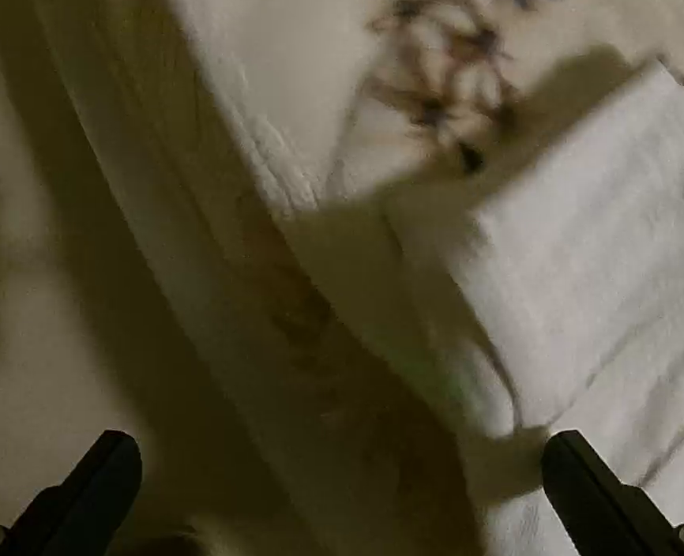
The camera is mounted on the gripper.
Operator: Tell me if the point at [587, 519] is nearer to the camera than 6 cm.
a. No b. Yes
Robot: a
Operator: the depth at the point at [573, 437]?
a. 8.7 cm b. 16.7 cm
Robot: a
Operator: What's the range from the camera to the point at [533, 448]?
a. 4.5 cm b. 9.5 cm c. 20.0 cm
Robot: b
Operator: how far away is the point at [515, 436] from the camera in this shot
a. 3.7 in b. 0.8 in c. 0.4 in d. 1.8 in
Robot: a
